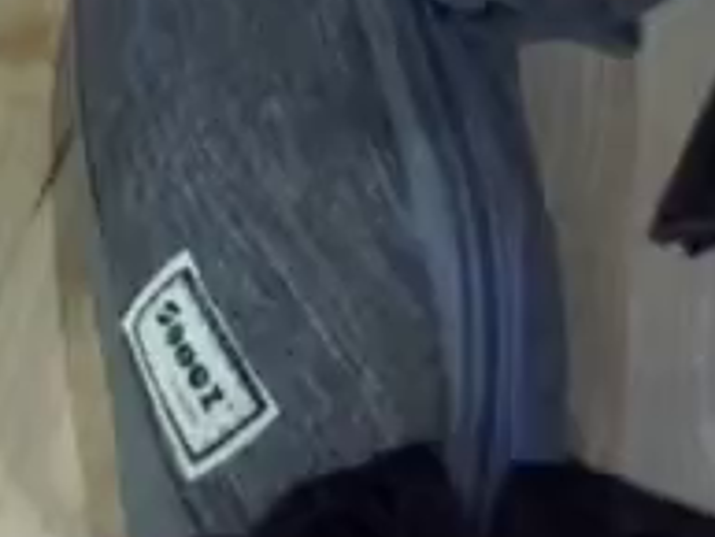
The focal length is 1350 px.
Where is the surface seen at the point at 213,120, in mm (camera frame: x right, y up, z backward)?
(-25, 26, -235)

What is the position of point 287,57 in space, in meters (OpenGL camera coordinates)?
(-0.012, 0.035, -0.230)

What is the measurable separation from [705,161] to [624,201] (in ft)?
0.52

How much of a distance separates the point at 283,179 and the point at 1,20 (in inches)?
6.67

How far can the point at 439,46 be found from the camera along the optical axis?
0.723ft

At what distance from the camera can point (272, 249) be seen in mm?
225

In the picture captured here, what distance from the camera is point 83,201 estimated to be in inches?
12.49

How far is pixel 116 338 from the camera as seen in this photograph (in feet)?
0.82

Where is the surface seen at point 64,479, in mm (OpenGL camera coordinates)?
(-59, -43, -267)

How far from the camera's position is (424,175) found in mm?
202

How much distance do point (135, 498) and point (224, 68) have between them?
0.259 ft

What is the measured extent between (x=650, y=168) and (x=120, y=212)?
5.51 inches

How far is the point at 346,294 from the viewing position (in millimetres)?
212

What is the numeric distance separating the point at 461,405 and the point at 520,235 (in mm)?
26

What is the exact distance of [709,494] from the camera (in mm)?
278

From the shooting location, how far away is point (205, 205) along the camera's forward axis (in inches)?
9.22

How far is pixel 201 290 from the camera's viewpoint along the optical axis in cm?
23.3

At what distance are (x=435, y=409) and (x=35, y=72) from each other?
18.3cm
